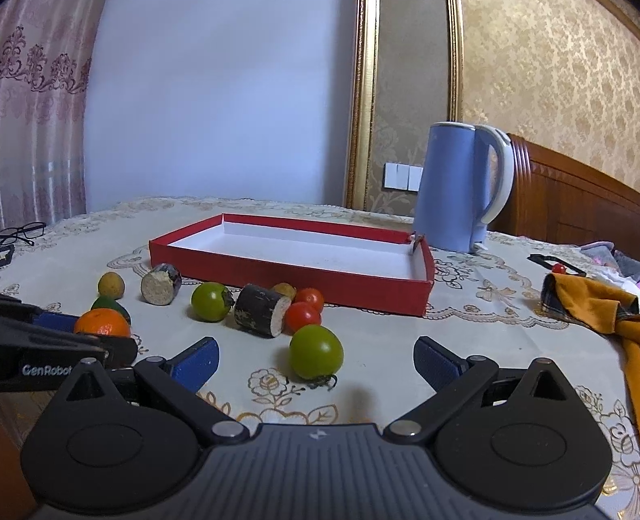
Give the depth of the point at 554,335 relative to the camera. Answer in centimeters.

23.2 cm

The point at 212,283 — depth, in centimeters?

23.9 cm

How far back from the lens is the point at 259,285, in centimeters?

29.2 cm

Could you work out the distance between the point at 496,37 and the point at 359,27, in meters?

0.622 m

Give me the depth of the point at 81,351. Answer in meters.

0.107 m

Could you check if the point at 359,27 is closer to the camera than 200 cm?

Yes

